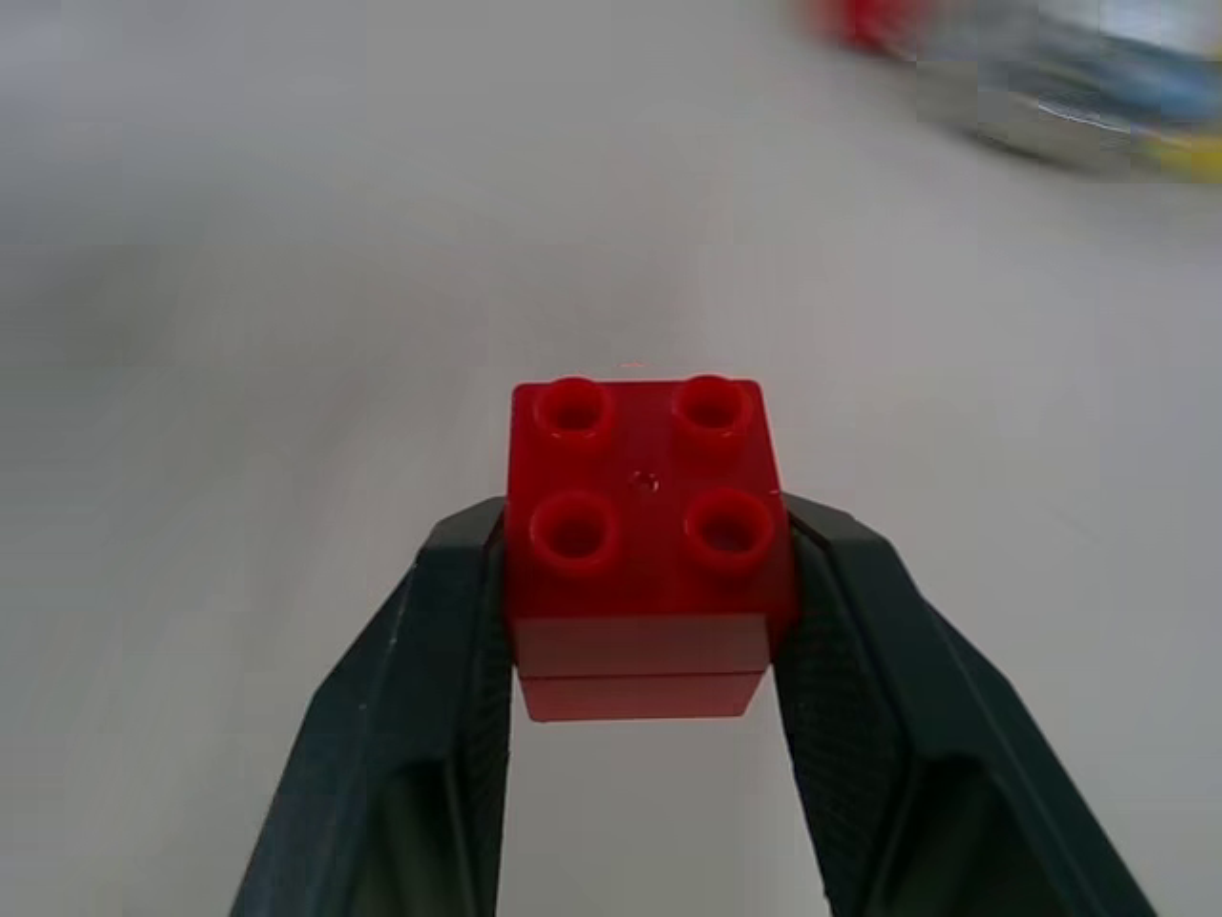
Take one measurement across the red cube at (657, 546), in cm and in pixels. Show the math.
Physical span: about 3.0 cm
Edges: (507, 550), (788, 543)
Span in pixels = sqrt((788 - 507)^2 + (550 - 543)^2) = 281 px
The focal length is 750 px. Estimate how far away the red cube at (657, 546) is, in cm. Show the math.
Distance from the camera = focal length * physical span / span in pixels = 750 * 3.0 / 281 = 8.0 cm
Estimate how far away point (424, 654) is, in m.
0.064
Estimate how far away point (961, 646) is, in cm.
6.6
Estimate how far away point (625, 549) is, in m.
0.080
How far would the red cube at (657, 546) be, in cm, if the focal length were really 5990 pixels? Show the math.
Distance from the camera = focal length * physical span / span in pixels = 5990 * 3.0 / 281 = 64.0 cm
